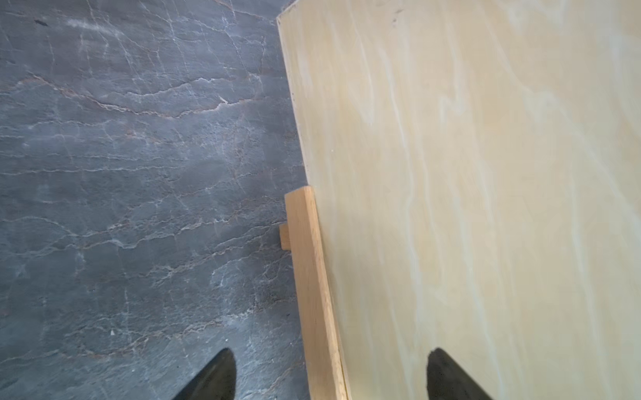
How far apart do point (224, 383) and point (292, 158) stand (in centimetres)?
16.8

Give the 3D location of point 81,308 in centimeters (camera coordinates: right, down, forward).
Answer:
(-12.4, 5.3, 14.0)

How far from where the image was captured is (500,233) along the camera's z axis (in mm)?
96

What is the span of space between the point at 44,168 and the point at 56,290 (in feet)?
0.20

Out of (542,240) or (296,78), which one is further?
(296,78)

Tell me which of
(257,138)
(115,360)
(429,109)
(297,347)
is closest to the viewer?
(429,109)

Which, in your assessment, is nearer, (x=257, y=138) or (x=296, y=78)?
(x=296, y=78)

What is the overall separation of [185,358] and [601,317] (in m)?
0.19

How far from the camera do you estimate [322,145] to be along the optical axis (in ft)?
0.49

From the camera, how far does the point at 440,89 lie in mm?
118

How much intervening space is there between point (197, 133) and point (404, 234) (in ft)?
0.52

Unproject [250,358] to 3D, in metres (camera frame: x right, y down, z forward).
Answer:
(-0.045, 0.096, 0.168)

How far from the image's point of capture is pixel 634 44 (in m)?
0.08

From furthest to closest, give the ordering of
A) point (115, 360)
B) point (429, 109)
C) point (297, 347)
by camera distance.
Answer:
point (297, 347) > point (115, 360) > point (429, 109)

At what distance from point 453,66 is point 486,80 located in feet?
0.05

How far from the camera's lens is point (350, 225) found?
0.14 m

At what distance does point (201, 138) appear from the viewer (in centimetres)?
19.5

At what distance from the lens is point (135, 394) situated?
0.455ft

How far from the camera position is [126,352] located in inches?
5.60

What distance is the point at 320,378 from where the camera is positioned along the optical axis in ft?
0.44

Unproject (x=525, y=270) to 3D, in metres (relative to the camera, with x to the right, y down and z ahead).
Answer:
(0.074, 0.024, 0.090)

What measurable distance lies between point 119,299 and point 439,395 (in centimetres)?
16.3
